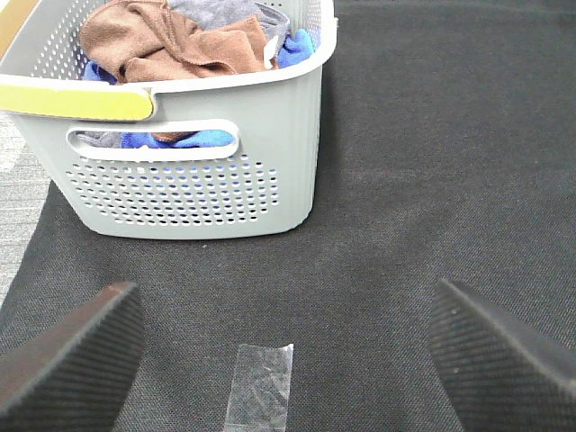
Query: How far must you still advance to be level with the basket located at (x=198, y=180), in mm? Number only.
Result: 237
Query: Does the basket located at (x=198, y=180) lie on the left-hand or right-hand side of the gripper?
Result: left
